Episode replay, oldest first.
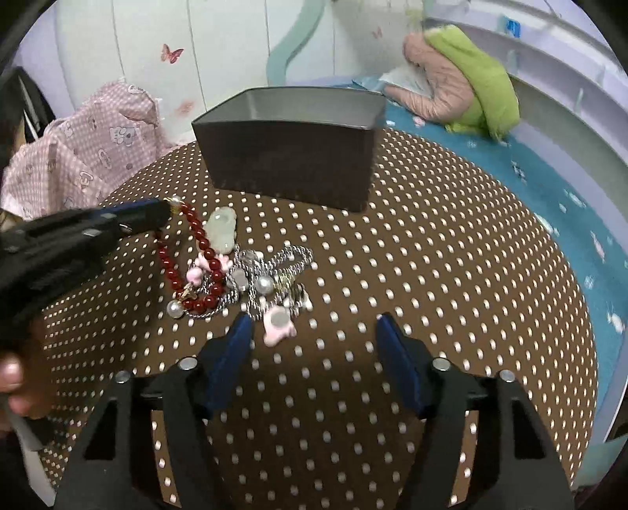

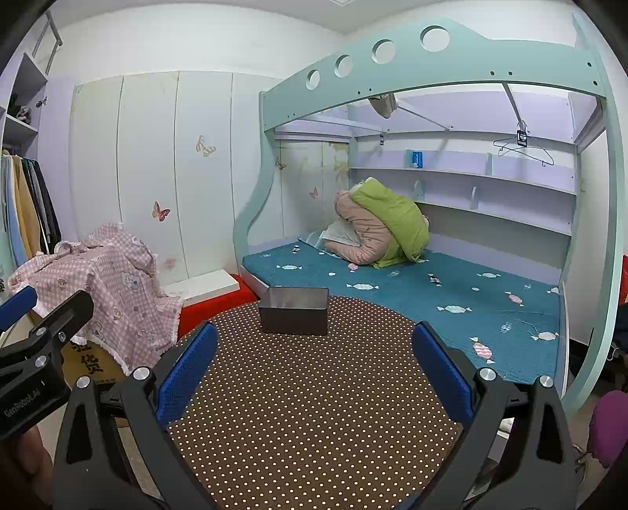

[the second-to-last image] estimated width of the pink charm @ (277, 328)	1.5 cm
